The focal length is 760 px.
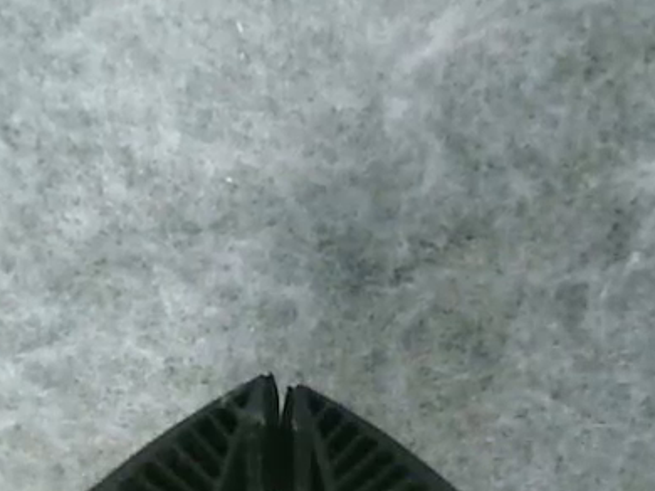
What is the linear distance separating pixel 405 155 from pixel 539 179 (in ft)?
0.08

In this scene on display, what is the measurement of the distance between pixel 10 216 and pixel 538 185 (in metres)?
0.09

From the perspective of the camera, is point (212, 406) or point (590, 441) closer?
point (212, 406)

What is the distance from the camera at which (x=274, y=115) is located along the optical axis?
131mm

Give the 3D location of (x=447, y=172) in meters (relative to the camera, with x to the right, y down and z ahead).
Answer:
(0.021, -0.013, 0.133)

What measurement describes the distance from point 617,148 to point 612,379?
1.64 inches

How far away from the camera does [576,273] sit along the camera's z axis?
0.14m

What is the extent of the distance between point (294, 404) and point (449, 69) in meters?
0.06

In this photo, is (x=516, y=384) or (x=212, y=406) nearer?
(x=212, y=406)

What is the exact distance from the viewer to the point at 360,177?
5.22 inches

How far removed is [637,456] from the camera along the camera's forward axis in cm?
14.0

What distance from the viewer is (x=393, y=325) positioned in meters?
0.14

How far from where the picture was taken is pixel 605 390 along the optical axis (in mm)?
138

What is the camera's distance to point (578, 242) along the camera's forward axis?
0.441ft

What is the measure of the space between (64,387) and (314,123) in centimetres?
6.5

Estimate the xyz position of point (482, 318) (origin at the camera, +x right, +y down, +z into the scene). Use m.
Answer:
(0.028, 0.013, 0.136)

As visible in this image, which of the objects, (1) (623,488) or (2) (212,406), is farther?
(1) (623,488)

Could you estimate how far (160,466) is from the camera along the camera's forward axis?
10.2cm

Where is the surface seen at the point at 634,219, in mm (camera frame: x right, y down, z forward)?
(54, -5, 134)

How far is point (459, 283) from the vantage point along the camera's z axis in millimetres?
135

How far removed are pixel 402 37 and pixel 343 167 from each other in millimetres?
24
